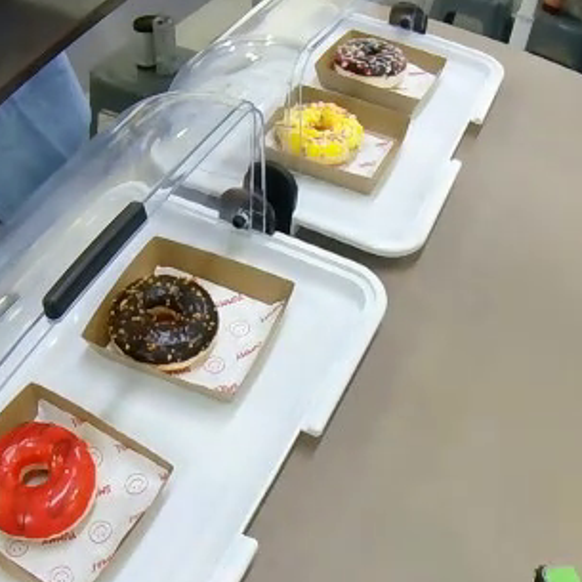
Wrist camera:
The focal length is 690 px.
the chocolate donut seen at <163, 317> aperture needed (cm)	9.2
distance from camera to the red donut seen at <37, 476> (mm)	501
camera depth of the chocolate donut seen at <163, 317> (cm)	57.4
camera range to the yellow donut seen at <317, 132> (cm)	71.8
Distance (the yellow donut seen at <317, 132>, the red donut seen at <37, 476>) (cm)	46.7
